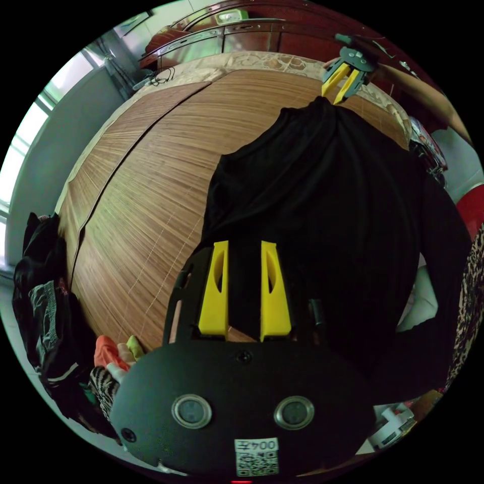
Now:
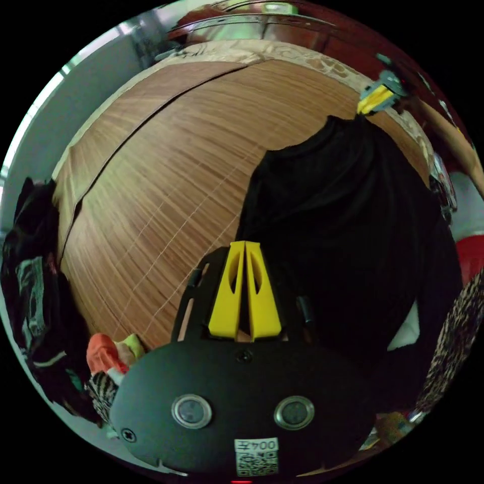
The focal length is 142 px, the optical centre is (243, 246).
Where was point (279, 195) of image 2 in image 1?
[235, 190]
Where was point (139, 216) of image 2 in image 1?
[130, 232]
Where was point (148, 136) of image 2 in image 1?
[132, 166]
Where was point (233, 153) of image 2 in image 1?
[197, 165]
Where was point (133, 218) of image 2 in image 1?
[126, 235]
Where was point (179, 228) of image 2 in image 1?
[160, 235]
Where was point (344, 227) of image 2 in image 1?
[305, 204]
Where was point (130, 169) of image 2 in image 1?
[121, 195]
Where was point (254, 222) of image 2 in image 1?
[216, 217]
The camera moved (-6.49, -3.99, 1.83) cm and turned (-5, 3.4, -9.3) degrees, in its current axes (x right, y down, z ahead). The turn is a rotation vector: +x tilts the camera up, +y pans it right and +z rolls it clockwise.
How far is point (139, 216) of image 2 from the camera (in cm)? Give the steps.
In image 1: (130, 232)
Lens distortion: too large to triangulate
Depth by eye: about 22.3 cm
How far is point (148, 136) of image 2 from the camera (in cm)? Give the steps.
In image 1: (132, 166)
Lens distortion: too large to triangulate
Depth by eye: about 24.3 cm
